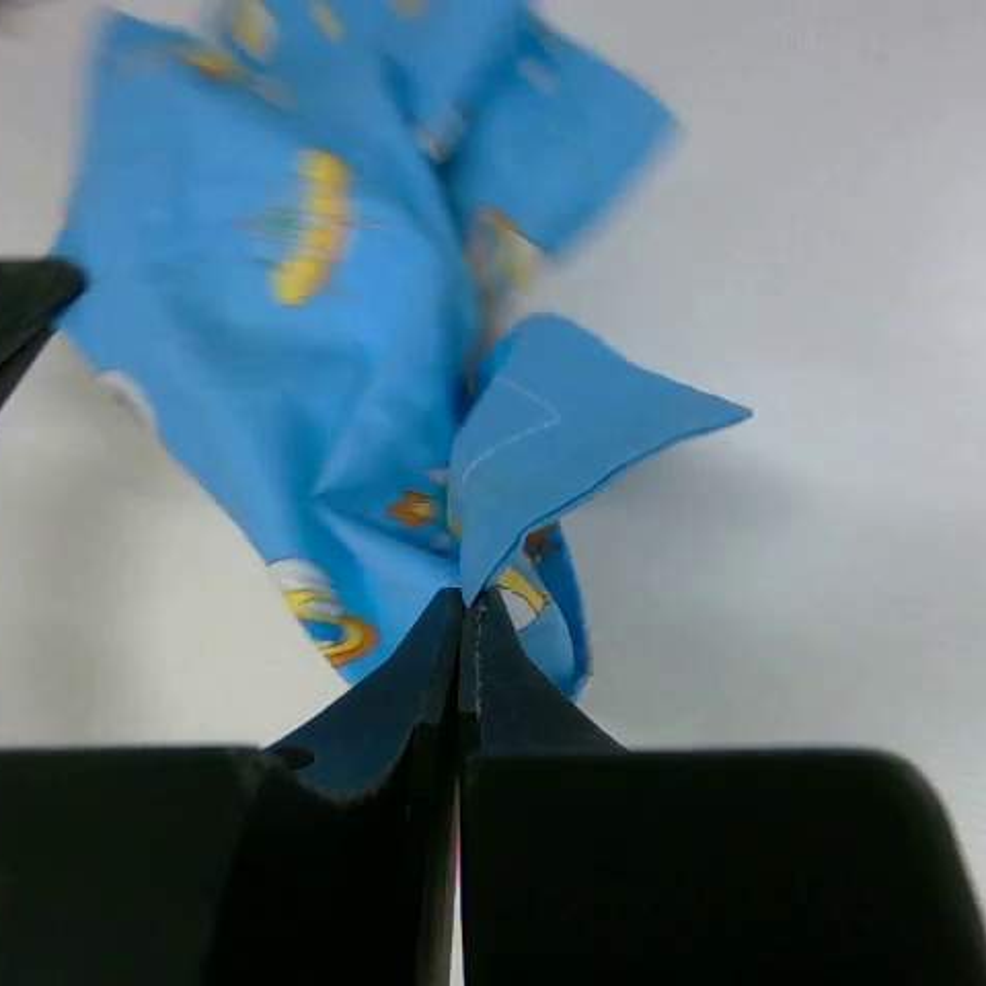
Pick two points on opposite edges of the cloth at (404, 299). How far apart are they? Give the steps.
Physical span ≈ 16.3 cm
Endpoints: (200, 482), (517, 198)
Span in pixels = √((517 - 200)² + (482 - 198)²) = 426 px
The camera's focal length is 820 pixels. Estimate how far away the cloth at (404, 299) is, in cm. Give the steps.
Depth = focal length · physical span / span in pixels = 820 · 16.3 / 426 = 31.4 cm
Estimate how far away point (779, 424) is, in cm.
27.2
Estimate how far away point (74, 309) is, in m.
0.318
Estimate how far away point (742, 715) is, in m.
0.286
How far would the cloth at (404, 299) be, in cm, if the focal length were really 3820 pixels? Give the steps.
Depth = focal length · physical span / span in pixels = 3820 · 16.3 / 426 = 146.2 cm
